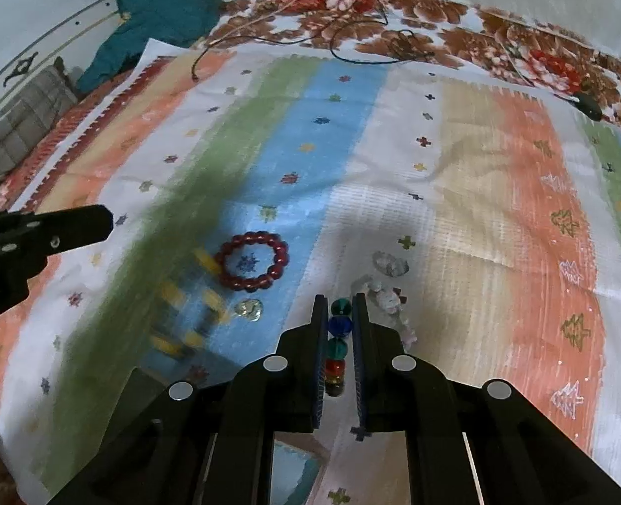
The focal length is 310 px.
In camera coordinates, the surface at (499, 286) has a depth of 240 millimeters.
Out of the surface at (330, 227) and the surface at (514, 304), the one further from the camera is the surface at (330, 227).
The real-world distance between the surface at (212, 141) and the surface at (542, 392) is approximately 484 millimeters.
The photo places the surface at (189, 220) at a depth of 323 millimeters.
When the surface at (202, 336) and the surface at (212, 141) are compared by distance to the camera, the closer is the surface at (202, 336).
The camera depth at the surface at (542, 392) is 186 millimeters.
The actual distance between the surface at (499, 286) and the surface at (514, 304) is close to 23 millimeters.
